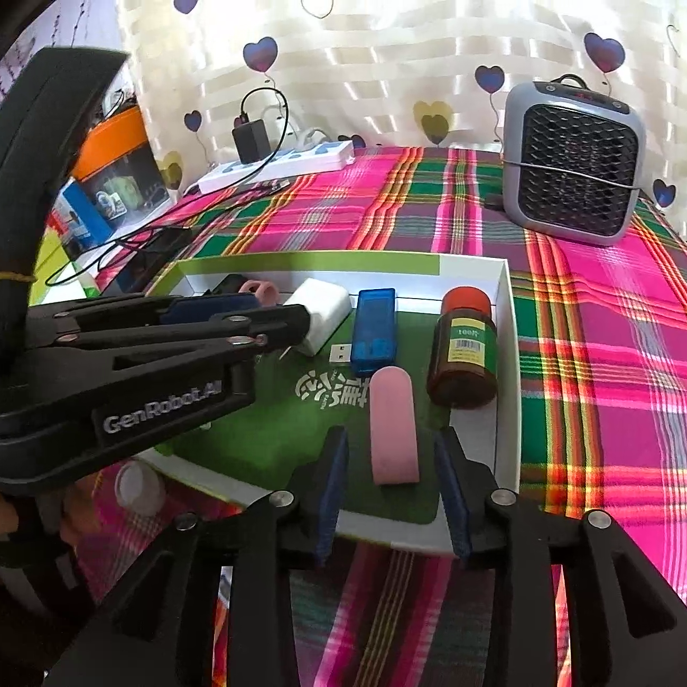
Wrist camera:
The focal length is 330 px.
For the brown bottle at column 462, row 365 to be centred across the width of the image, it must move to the left.
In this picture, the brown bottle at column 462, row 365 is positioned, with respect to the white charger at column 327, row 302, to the right.
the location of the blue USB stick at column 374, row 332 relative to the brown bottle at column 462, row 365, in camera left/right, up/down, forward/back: 3.7 cm left, 1.6 cm up and 3.6 cm forward
